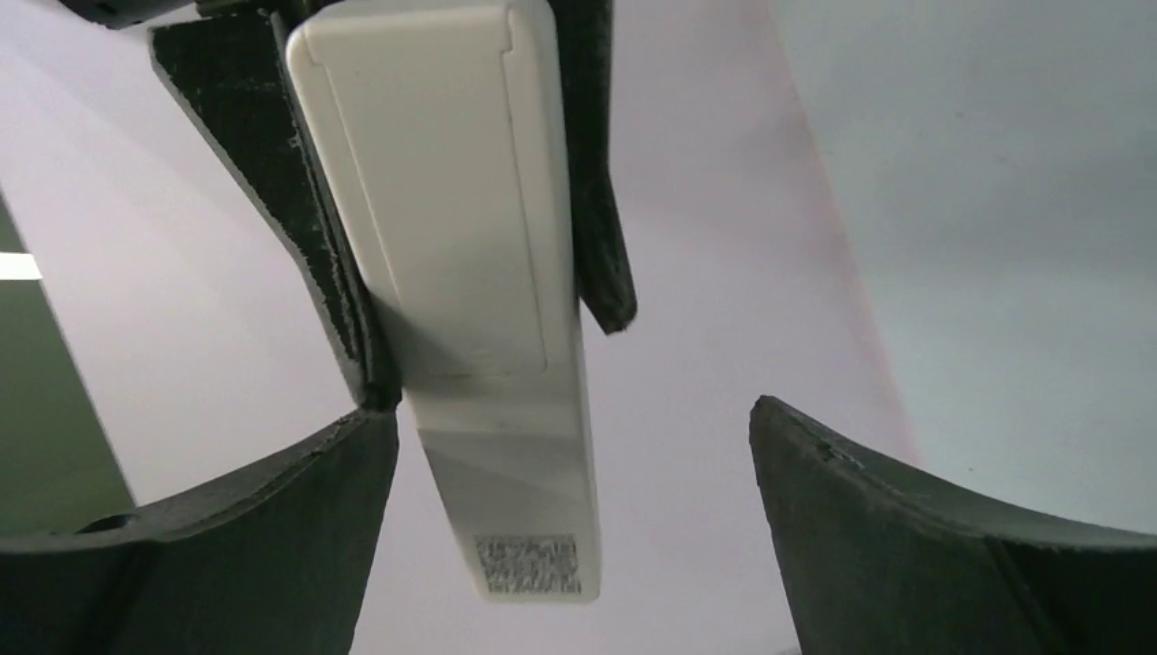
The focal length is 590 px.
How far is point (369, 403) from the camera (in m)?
0.105
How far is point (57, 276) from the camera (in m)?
0.637
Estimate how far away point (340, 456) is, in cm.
10.6
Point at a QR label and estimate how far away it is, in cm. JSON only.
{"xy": [528, 562], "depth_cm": 14.7}
